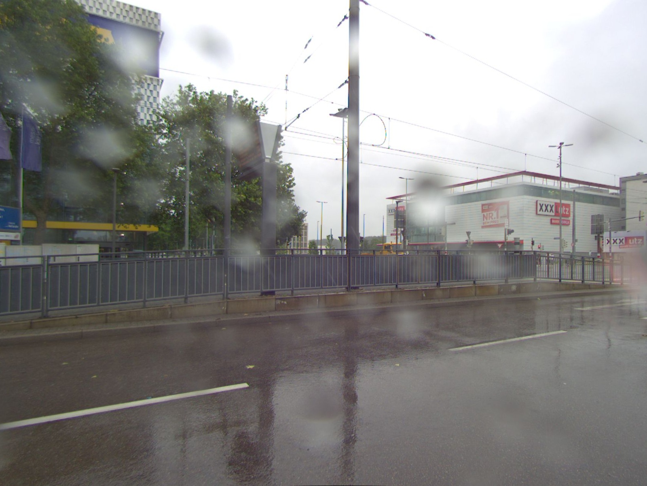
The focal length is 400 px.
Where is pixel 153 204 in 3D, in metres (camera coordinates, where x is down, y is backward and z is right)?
(-3.42, -37.58, -15.68)

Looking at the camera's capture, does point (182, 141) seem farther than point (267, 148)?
No

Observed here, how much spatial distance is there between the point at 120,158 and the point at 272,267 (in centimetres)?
2632

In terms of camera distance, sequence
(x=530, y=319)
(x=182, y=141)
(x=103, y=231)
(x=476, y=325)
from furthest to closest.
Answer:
(x=103, y=231) > (x=530, y=319) > (x=476, y=325) > (x=182, y=141)

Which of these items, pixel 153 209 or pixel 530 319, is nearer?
pixel 530 319

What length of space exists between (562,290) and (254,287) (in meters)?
10.1

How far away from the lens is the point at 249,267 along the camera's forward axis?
26.8 feet

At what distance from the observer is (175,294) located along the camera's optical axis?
746 centimetres

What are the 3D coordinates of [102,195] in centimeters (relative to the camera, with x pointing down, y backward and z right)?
(-416, -3698, -1990)

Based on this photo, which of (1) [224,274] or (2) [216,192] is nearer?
(1) [224,274]

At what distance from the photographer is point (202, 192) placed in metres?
36.5

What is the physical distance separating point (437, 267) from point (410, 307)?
176cm

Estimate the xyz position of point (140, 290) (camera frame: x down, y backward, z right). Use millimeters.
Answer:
(801, -7168, -3218)

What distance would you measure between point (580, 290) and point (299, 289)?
1004 centimetres

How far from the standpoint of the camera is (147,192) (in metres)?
32.6

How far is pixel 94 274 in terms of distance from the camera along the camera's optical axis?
6834mm

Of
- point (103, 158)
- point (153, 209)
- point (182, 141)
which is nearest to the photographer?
point (182, 141)

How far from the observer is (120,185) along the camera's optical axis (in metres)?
30.9

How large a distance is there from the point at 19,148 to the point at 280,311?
29.6 metres

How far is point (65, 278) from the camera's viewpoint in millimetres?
6678

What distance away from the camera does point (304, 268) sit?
345 inches

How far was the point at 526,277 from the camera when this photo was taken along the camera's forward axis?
40.9ft

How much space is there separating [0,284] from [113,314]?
1.59 meters
